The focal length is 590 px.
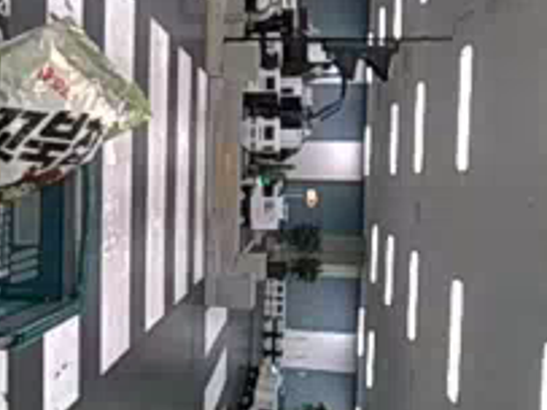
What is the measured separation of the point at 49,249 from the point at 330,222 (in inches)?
529.67

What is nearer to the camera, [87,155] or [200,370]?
[87,155]

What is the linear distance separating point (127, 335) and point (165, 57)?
213.3 centimetres

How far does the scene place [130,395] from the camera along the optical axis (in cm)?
377.7

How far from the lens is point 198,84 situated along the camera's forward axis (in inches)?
230.75

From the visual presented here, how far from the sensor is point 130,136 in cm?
360.0

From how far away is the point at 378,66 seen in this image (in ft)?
21.218

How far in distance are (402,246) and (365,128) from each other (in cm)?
455.6

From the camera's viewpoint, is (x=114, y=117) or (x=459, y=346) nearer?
(x=114, y=117)

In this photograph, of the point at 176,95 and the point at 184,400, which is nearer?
the point at 176,95

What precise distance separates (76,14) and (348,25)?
11.349 m

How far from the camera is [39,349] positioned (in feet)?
7.783

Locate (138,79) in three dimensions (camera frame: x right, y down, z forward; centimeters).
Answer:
(-88.5, -82.4, 374.6)

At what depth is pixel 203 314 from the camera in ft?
21.901

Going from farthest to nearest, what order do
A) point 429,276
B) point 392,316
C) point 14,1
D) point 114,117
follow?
point 392,316, point 429,276, point 14,1, point 114,117

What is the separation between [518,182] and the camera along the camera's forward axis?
4.905m

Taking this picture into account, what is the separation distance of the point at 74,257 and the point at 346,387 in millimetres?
14183

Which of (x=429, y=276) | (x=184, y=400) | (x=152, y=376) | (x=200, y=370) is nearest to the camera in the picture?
(x=152, y=376)

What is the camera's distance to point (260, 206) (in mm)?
9329

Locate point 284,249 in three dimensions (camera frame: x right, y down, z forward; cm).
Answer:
(19.0, 104.6, 1402.1)

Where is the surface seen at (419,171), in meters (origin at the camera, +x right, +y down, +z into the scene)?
(1.979, -0.473, 8.734)

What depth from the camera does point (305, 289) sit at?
47.052 ft

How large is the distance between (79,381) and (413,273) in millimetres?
6683
